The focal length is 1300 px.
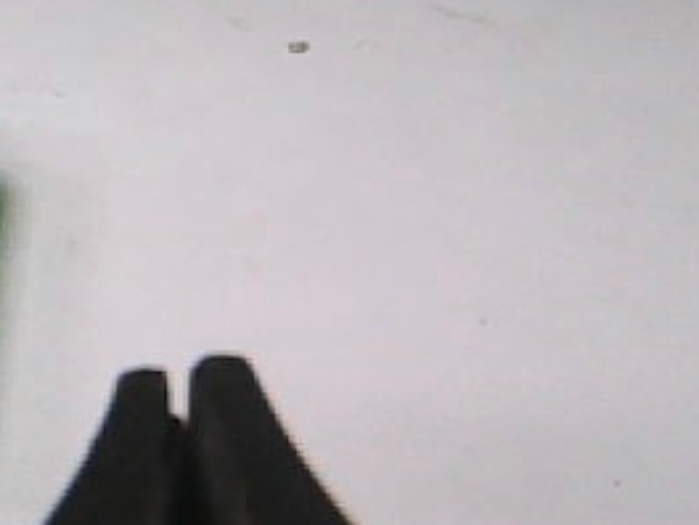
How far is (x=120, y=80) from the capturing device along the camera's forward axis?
1.616 ft

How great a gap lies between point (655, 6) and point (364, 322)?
0.25 metres

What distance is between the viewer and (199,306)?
0.39 metres

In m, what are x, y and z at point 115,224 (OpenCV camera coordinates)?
(-0.076, -0.012, 0.421)

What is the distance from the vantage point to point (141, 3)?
0.54 meters

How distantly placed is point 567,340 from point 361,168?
0.331 feet

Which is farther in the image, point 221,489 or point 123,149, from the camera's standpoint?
point 123,149

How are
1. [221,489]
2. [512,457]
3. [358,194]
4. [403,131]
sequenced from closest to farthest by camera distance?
[221,489]
[512,457]
[358,194]
[403,131]

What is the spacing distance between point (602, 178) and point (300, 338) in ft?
0.46

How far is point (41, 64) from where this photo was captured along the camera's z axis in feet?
1.63

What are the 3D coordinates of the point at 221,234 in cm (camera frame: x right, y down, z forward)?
(-4.1, -0.9, 42.2)

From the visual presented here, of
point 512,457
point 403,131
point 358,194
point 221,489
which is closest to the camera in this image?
point 221,489

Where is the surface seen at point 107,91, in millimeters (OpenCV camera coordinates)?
(-92, -64, 487)

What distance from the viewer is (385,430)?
1.183ft

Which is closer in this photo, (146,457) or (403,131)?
(146,457)

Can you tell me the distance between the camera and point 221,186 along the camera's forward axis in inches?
17.44

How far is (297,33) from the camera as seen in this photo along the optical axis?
1.749 ft

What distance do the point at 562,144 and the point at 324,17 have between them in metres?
0.12

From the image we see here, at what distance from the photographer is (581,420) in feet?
1.22

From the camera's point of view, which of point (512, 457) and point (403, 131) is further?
point (403, 131)

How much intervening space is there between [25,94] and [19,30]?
5.1 cm

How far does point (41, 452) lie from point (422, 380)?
4.24 inches

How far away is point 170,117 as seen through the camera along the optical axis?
1.559 ft
